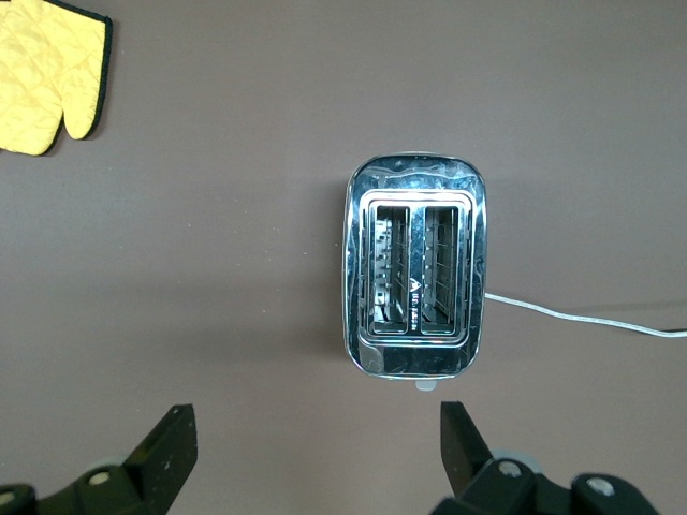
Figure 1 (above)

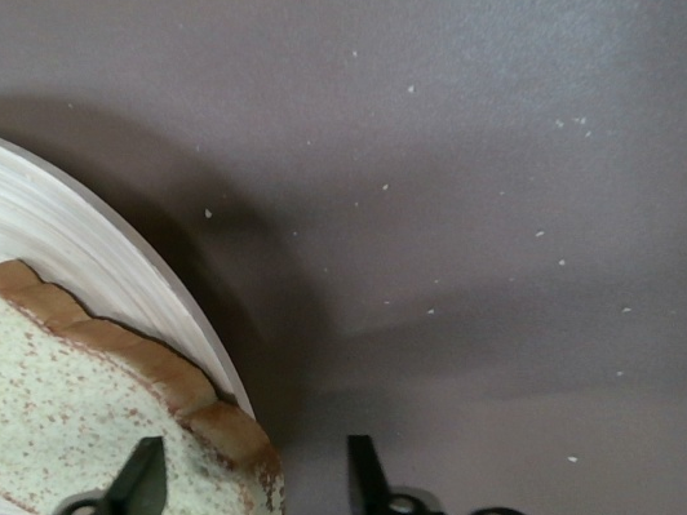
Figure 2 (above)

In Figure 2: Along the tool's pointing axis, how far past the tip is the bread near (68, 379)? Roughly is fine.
0.02 m
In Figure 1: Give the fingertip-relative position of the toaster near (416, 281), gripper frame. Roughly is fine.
right: 0.09 m, then up: 0.00 m, then forward: 0.29 m
